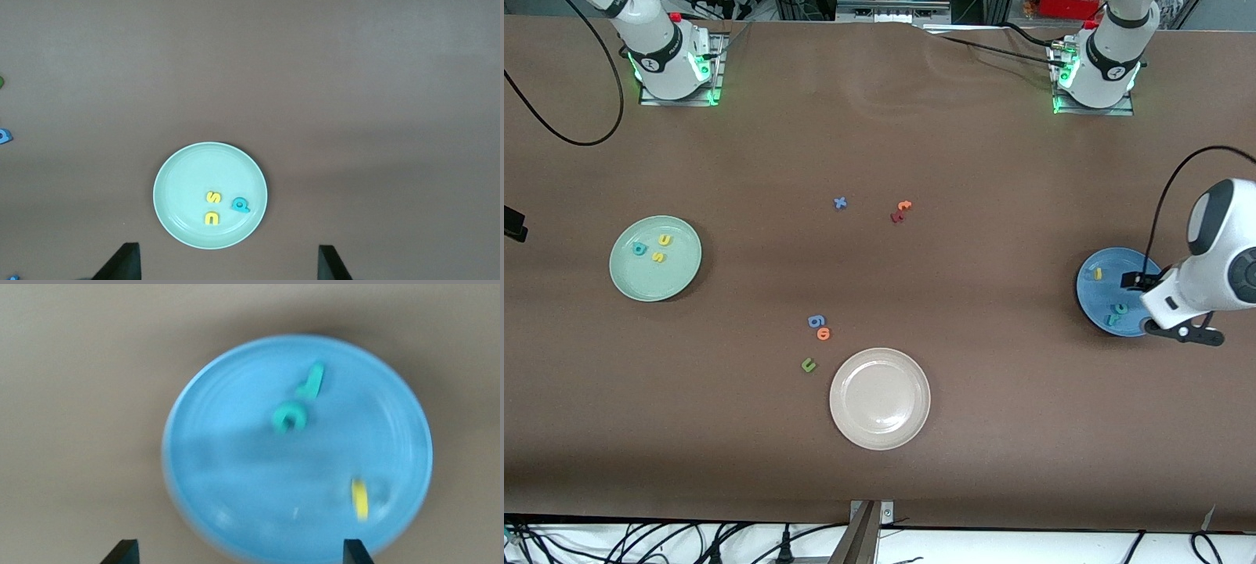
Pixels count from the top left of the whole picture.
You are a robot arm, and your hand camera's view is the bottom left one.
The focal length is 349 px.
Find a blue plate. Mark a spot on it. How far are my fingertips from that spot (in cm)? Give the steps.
Where the fingertips would meet: at (242, 547), depth ≈ 16.4 cm
Blue plate: at (234, 484), depth ≈ 29.1 cm
Ahead = object depth - fingertip depth = 29.1 - 16.4 = 12.7 cm
Right of the fingertips ≈ -1.5 cm
Down from the fingertips ≈ -0.4 cm
Distance = √(ahead² + right² + down²) = √(12.7² + (-1.5)² + (-0.4)²) = 12.8 cm
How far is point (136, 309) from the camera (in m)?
0.25
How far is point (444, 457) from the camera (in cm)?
27.0
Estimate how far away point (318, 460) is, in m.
0.28
